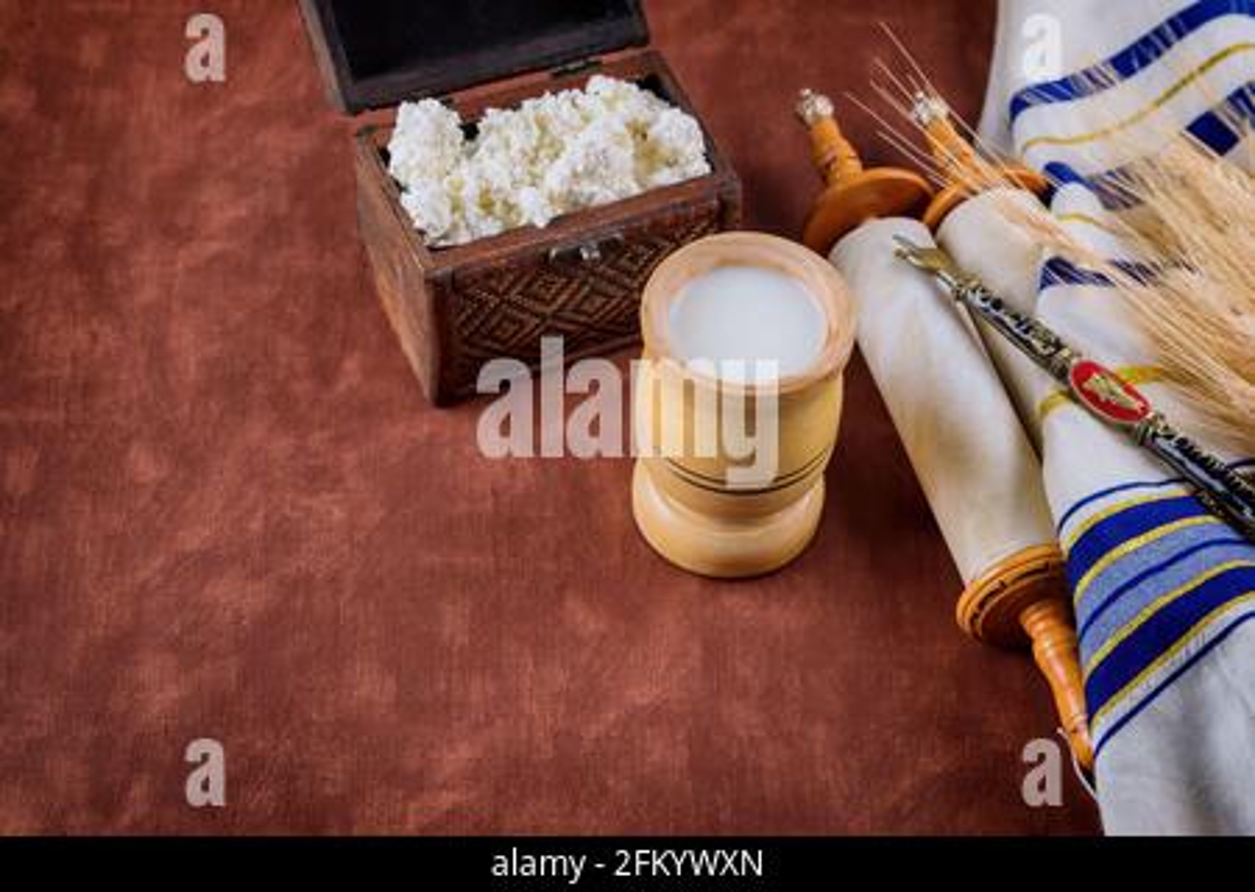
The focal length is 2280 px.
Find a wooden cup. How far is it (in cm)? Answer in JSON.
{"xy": [704, 402], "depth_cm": 83.7}
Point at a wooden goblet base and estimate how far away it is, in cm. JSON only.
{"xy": [723, 533], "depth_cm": 91.1}
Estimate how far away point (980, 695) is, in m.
0.905
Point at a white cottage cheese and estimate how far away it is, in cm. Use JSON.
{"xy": [539, 157], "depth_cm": 94.5}
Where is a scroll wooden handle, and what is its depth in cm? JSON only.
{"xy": [1061, 670], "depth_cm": 86.3}
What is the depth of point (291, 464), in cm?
96.2
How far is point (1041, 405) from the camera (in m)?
0.898
